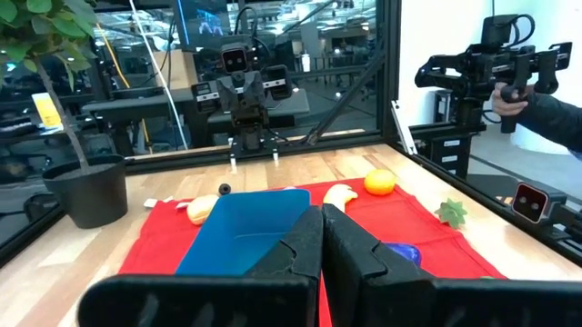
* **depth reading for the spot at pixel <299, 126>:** 40.3 inches
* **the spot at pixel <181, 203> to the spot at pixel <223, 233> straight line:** 7.3 inches
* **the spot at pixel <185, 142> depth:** 41.4 inches
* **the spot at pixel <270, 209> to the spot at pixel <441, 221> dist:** 9.4 inches
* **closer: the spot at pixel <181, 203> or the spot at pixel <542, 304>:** The spot at pixel <542, 304>
